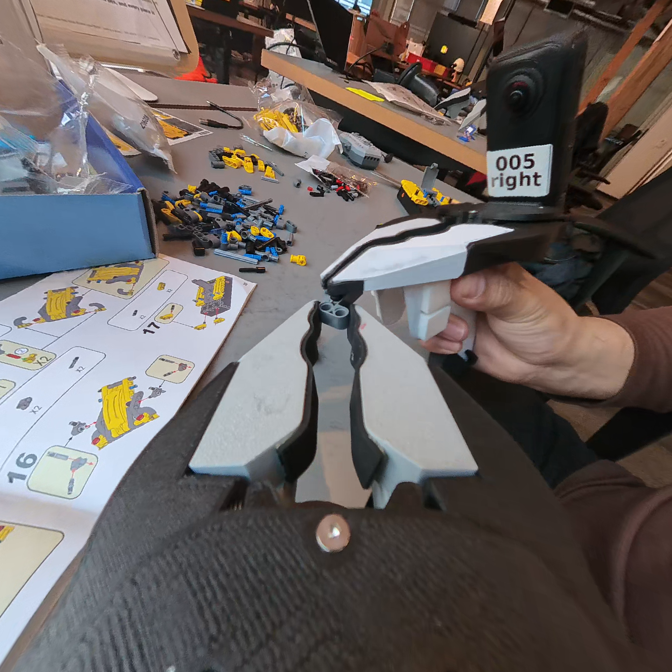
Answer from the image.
Tell me how far into the scene the spot at pixel (14,466) sits, measured from the camera.
1. 5 in
2. 3 in
1. 5 in
How much distance separates the camera from the spot at pixel (198,76)?
1. 95 in
2. 159 in
1. 95 in
Next: the spot at pixel (442,141) or the spot at pixel (146,328), which is closer to the camera?
1. the spot at pixel (442,141)
2. the spot at pixel (146,328)
2. the spot at pixel (146,328)
Estimate how far from the lens the spot at pixel (86,246) is.
1. 6 in
2. 8 in
2. 8 in
how far the spot at pixel (442,141) from the spot at pixel (14,466)
1. 32 in
2. 18 in
1. 32 in
Could you check if the spot at pixel (627,56) is closer to the camera than 300 in?
1. Yes
2. No
1. Yes
Depth of the spot at pixel (657,163) from the viewer?
1. 585 in
2. 315 in
3. 169 in
4. 1087 in
3. 169 in
